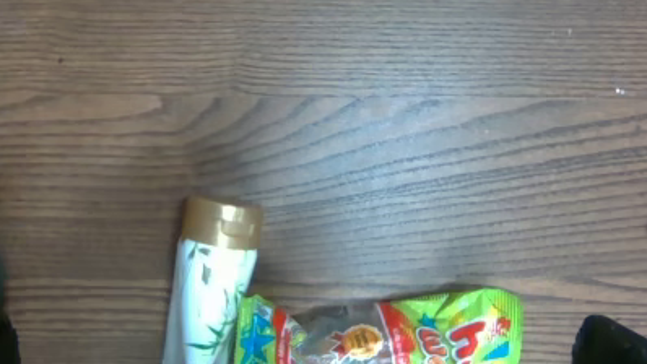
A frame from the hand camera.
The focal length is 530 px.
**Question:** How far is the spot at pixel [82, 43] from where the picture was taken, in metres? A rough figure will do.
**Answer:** About 0.34 metres

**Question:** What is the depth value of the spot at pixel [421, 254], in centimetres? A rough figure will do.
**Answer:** About 36 centimetres

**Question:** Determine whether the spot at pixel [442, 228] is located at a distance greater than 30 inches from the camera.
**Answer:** No

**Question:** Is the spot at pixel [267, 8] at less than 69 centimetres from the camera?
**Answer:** Yes

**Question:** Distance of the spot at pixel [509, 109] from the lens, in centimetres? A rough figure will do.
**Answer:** About 36 centimetres

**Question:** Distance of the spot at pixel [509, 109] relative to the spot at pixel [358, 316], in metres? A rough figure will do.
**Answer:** About 0.17 metres

